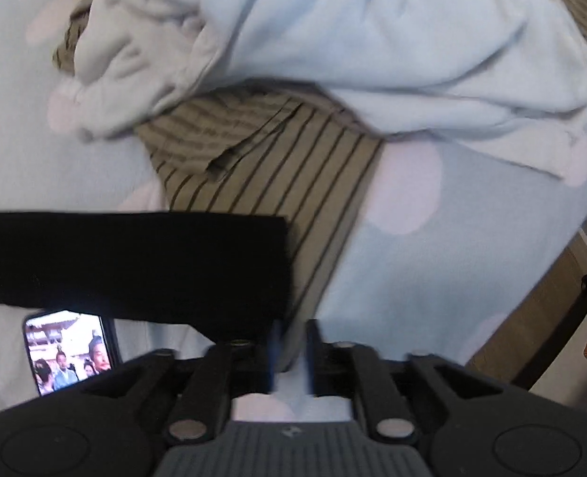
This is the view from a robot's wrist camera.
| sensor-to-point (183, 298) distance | 184mm |
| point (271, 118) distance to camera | 208mm |
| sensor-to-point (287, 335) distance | 185mm |
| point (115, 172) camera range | 211mm |
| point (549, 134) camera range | 203mm |
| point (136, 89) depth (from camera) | 195mm |
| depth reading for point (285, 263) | 187mm |
